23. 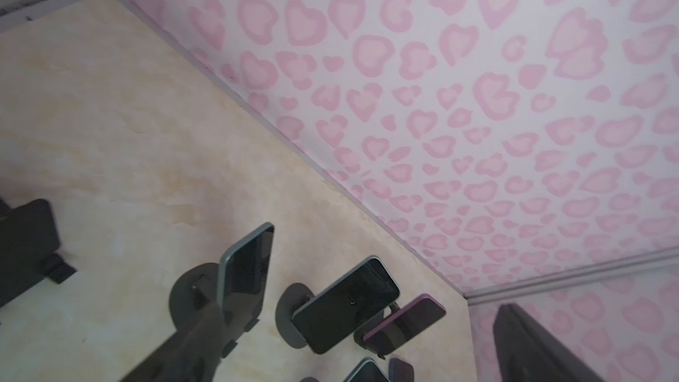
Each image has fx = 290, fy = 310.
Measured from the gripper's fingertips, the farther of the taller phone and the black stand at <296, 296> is the black stand.
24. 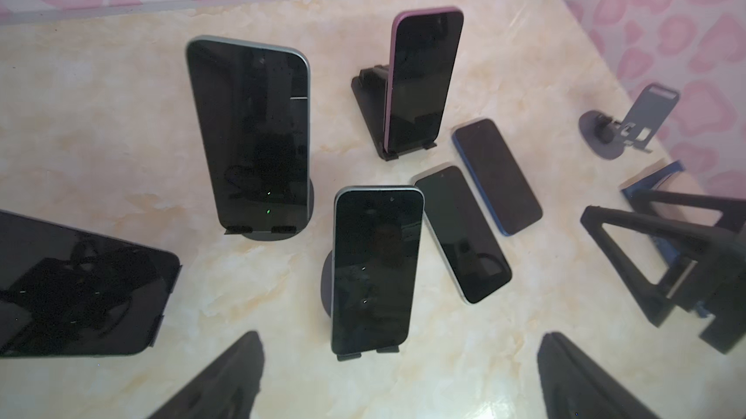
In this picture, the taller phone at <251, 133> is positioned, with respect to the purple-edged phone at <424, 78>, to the left.
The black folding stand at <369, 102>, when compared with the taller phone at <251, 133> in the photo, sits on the right.
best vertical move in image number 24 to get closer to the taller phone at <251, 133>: up
